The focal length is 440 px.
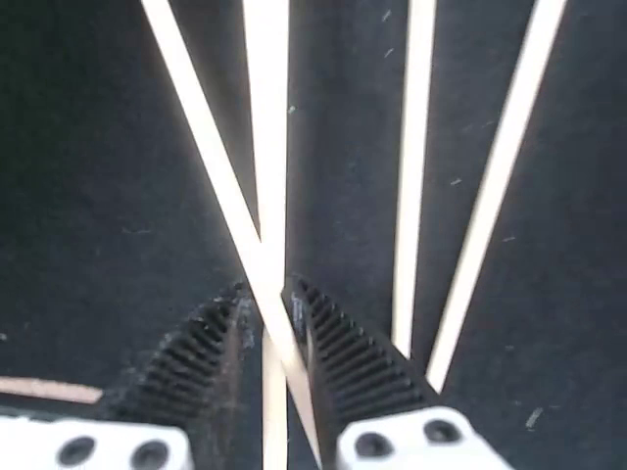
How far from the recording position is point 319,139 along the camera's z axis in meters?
0.134

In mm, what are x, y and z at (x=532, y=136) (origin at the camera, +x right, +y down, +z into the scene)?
(71, -29, 141)

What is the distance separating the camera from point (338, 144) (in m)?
0.135

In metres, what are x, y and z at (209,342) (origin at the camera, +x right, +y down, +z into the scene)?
(-0.022, 0.026, 0.101)

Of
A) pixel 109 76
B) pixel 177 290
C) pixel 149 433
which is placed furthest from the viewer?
pixel 177 290

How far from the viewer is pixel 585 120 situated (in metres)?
0.142

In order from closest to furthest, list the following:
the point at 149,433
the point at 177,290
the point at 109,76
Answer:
1. the point at 149,433
2. the point at 109,76
3. the point at 177,290

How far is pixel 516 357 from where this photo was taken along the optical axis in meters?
0.170

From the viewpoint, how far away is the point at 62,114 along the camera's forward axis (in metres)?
0.123

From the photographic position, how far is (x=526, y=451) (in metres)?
0.187

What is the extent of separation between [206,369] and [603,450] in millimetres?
193

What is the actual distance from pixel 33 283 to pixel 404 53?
0.431 feet

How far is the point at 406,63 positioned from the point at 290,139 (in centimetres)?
4.0

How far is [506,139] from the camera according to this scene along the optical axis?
141mm

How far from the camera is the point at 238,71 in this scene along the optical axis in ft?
0.409

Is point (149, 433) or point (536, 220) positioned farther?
point (536, 220)

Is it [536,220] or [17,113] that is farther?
[536,220]

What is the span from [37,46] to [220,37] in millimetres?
48

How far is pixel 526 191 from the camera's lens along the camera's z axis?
0.147 m

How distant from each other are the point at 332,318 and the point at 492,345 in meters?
0.087

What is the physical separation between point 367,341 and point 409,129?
0.223 ft

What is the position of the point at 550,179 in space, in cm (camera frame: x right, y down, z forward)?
(8.0, -1.6, 14.7)

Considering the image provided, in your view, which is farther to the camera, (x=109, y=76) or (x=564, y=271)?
(x=564, y=271)
